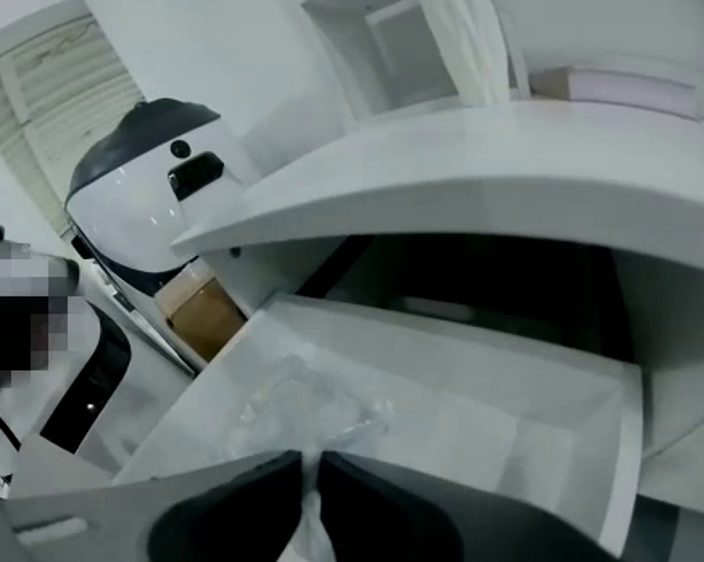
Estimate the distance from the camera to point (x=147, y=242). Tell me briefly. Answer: Estimated at 49.8 cm.
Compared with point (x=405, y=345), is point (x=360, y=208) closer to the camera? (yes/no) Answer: yes
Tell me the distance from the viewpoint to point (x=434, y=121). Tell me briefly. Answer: Close to 21.3 cm.
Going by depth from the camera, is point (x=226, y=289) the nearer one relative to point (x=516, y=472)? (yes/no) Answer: no
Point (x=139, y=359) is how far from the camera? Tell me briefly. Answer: 51.2 cm, roughly.
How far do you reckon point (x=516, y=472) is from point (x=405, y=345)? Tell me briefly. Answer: Somewhere around 13.6 cm.
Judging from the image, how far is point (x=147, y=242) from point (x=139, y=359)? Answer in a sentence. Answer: I'd say 34.2 cm.
